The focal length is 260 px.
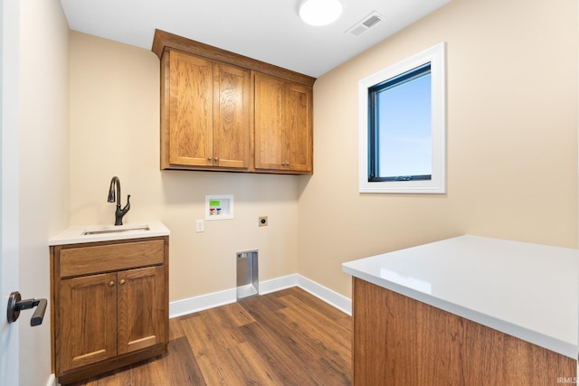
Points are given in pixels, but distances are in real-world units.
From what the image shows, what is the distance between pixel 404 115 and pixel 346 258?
4.70ft

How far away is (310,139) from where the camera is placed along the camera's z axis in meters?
2.98

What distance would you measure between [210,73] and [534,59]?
227 centimetres

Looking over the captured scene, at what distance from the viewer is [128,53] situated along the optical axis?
2264mm

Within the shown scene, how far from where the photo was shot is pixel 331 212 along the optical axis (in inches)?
108

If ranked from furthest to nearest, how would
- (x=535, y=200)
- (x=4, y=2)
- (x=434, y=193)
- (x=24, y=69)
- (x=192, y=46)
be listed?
(x=192, y=46) > (x=434, y=193) > (x=535, y=200) > (x=24, y=69) > (x=4, y=2)

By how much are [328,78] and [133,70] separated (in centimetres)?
187

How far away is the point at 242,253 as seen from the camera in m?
2.86

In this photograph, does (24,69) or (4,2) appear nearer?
(4,2)

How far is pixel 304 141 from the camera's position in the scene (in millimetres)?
2945

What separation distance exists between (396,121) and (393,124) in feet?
0.11

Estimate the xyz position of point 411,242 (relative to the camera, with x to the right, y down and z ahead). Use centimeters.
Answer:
(94, 39, 200)

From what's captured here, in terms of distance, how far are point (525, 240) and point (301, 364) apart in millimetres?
1570

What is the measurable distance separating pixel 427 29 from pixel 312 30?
845 millimetres

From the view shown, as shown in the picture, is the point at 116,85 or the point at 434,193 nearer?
the point at 434,193

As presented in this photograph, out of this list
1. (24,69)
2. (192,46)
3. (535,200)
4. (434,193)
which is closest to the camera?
(24,69)

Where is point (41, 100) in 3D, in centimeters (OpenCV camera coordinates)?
(-129, -48, 135)

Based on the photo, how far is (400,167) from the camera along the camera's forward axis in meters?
2.21

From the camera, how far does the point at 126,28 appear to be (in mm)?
2027

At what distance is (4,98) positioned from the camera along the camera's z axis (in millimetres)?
582

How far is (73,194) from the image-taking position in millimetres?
2047

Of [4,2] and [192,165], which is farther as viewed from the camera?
[192,165]

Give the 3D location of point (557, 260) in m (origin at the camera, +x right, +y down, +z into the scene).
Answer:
(1.12, 0.28, 1.08)
